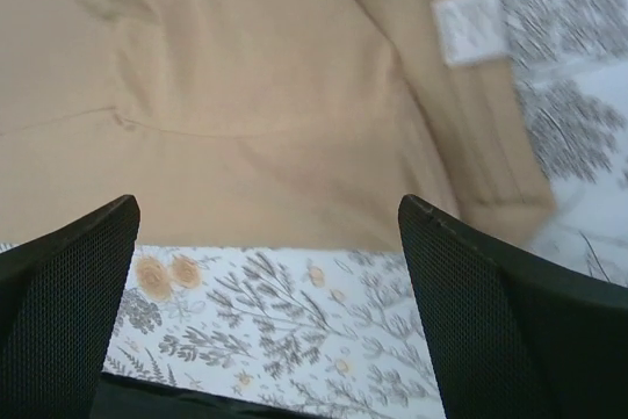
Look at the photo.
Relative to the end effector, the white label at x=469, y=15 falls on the right.
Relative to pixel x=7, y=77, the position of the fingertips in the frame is lower.
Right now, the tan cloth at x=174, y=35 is 19.3 centimetres from the gripper tips.
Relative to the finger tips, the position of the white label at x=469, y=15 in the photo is higher.
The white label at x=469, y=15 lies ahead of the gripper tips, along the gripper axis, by 10.3 centimetres.
